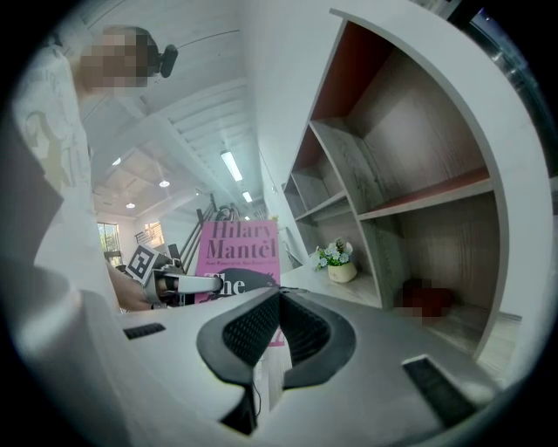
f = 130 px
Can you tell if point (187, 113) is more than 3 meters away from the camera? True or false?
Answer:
False.
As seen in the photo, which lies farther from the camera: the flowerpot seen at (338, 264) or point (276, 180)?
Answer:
point (276, 180)
